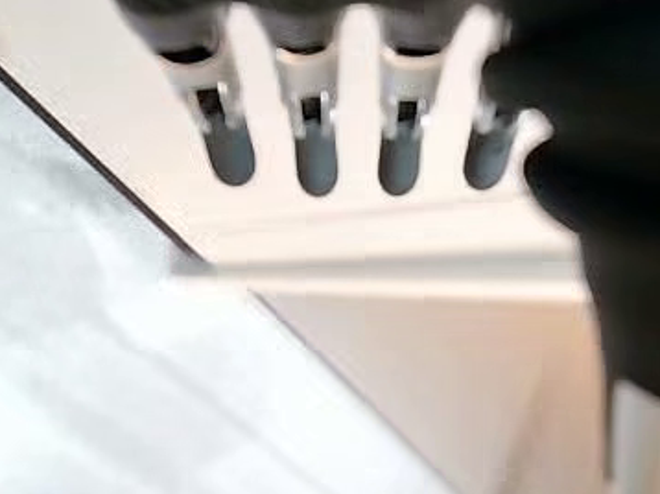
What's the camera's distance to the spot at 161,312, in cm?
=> 84.2
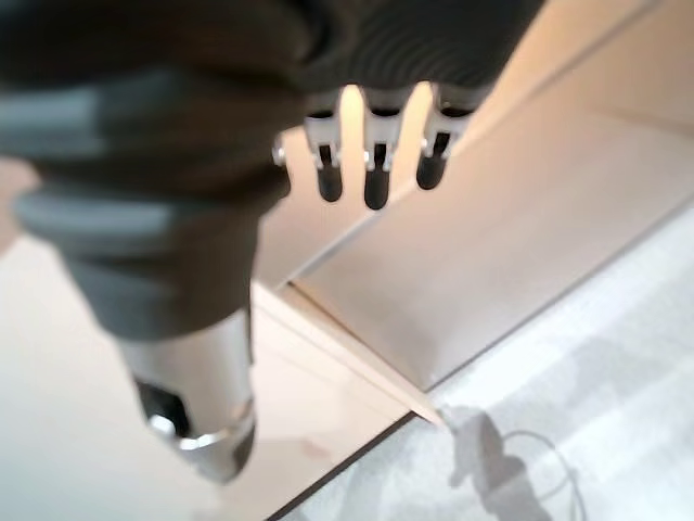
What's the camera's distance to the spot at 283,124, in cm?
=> 6.1
